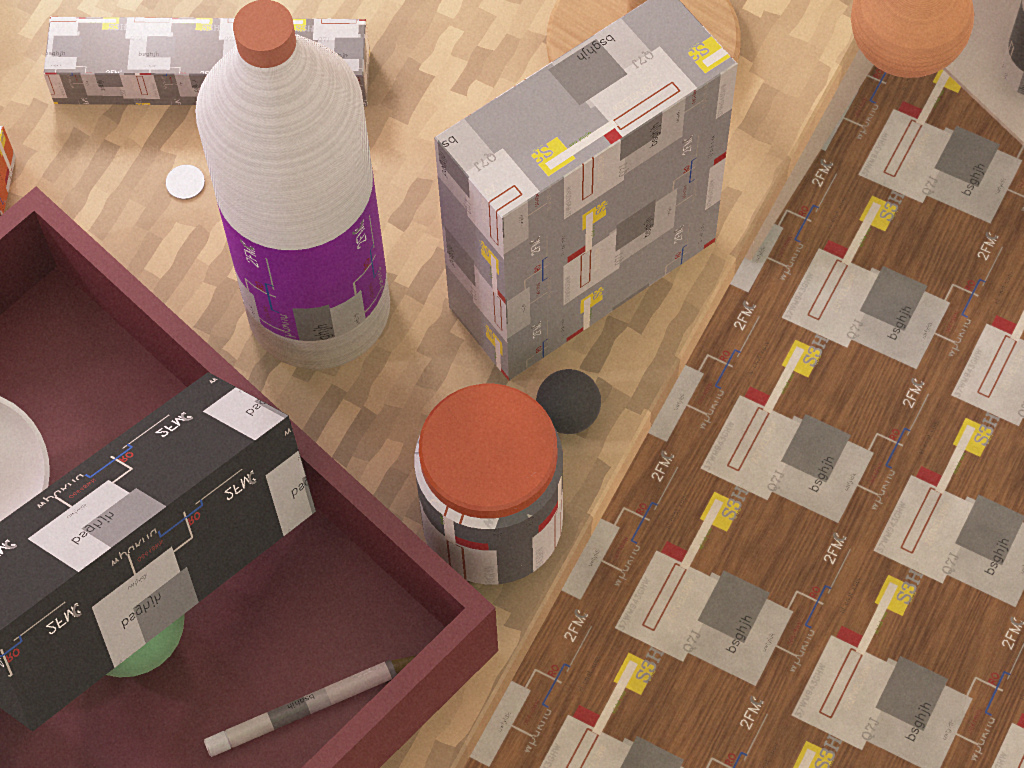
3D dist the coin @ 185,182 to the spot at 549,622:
3.2 feet
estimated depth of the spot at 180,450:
4.3 feet
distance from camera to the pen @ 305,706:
4.5 feet
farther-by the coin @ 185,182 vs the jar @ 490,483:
0.7 feet
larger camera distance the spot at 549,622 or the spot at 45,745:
The spot at 549,622
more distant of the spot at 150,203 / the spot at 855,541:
The spot at 855,541
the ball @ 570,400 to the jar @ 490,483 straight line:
0.4 feet
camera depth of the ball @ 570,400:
4.7 feet
